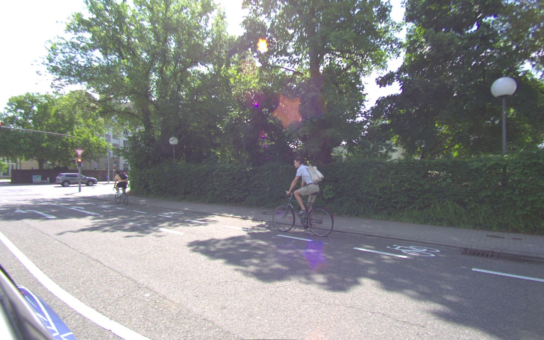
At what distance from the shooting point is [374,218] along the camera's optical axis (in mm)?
9035

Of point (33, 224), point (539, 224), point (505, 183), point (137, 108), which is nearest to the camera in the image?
point (539, 224)

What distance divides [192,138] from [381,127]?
14201 mm

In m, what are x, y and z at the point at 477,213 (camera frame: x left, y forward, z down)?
(-5.57, 7.49, 1.16)

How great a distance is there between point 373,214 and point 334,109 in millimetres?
3568

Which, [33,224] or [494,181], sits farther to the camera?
[33,224]

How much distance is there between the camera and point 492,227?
23.8 ft

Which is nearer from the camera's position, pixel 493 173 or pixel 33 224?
pixel 493 173

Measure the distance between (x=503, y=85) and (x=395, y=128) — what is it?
5.69 metres

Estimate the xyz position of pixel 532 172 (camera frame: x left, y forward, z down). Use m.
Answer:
(-6.29, 6.71, 0.08)

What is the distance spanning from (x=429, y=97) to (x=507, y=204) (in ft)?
15.3

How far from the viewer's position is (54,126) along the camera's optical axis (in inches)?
2120

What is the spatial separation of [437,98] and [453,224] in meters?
4.89

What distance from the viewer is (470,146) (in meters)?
13.9

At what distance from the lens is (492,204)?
7.30 m

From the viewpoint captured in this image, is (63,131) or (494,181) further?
(63,131)

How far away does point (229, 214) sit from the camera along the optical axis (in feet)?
35.9

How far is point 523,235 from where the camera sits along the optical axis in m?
6.51

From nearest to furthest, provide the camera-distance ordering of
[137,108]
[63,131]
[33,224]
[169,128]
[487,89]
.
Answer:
[33,224]
[487,89]
[169,128]
[137,108]
[63,131]

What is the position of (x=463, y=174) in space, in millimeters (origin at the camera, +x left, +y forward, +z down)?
(-5291, 7629, 136)

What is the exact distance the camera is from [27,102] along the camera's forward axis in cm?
4996

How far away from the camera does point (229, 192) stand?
13.9 metres

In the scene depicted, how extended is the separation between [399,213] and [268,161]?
22.2 ft
